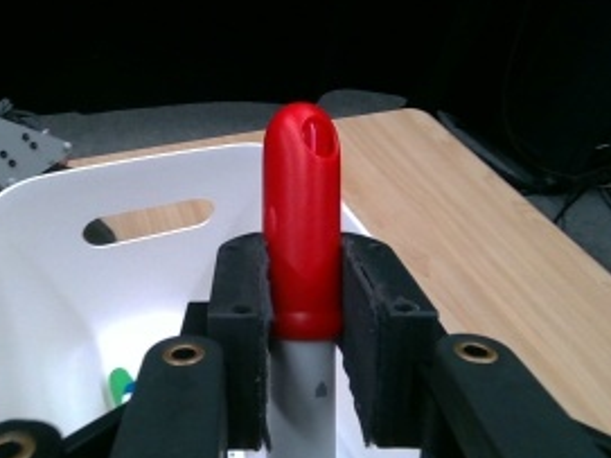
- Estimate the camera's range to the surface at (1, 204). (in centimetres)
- 23.0 cm.
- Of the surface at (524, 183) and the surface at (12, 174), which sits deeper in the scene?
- The surface at (524, 183).
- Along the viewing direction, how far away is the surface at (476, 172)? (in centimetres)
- 59.0 cm.
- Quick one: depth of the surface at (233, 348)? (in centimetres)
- 7.3 cm.
